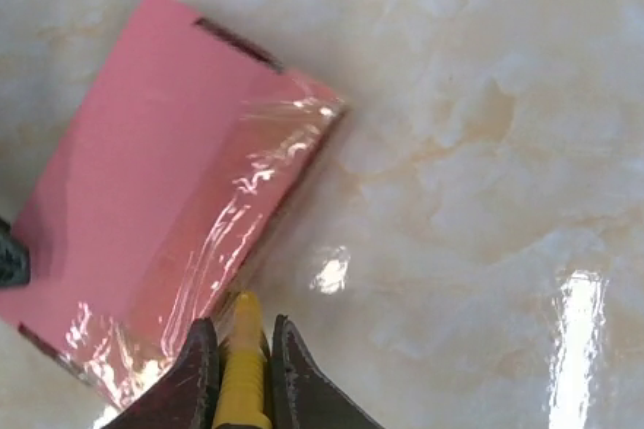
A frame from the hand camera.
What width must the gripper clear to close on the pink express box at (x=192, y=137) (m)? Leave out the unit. 0.077
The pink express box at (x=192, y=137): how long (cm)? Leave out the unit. 12.6
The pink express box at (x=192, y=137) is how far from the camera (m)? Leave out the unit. 0.189
